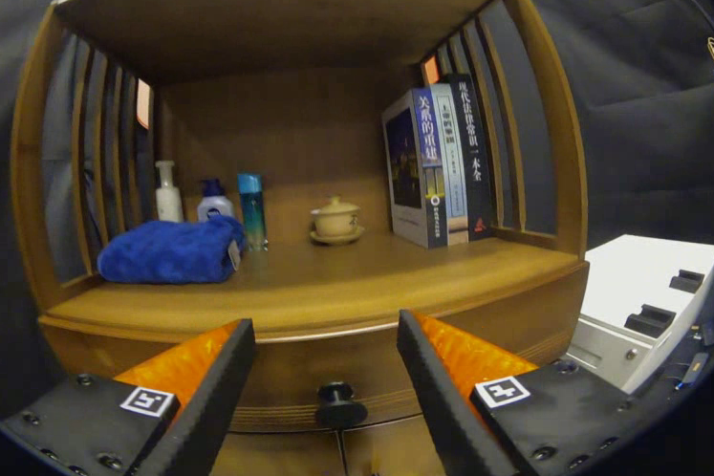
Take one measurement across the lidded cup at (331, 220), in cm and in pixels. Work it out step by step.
Actual size ~ 7.9 cm
Edges: (311, 220), (358, 220)
Size in pixels = 358 - 311 = 47 px
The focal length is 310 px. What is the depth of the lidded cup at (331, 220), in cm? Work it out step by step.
Distance from the camera = focal length * actual size / size in pixels = 310 * 7.9 / 47 = 52.1 cm
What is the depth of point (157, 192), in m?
0.51
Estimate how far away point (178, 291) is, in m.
0.31
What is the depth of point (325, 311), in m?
0.24
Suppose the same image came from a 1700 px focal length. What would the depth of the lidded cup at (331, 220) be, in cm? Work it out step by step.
Distance from the camera = focal length * actual size / size in pixels = 1700 * 7.9 / 47 = 285.7 cm
